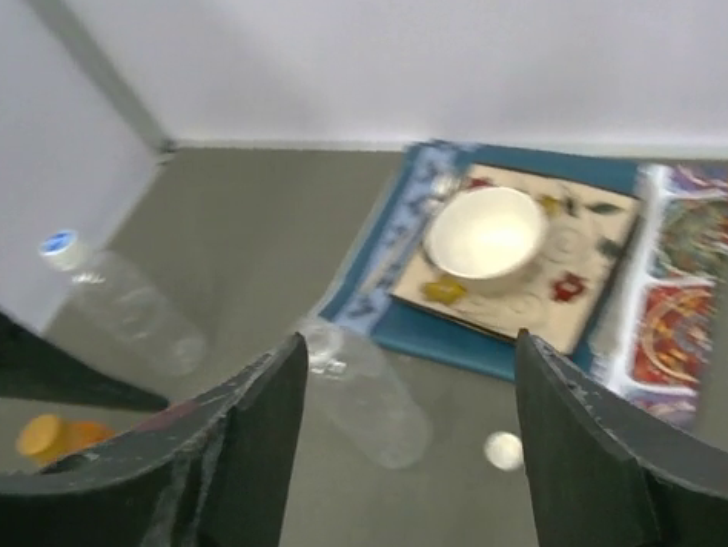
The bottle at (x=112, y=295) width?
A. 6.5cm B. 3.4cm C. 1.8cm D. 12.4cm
A
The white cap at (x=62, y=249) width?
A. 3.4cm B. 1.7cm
A
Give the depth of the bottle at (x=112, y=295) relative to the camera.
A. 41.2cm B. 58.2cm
B
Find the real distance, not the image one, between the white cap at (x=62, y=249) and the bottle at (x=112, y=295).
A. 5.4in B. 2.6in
B
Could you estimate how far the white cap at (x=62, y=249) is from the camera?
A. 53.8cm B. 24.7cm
A
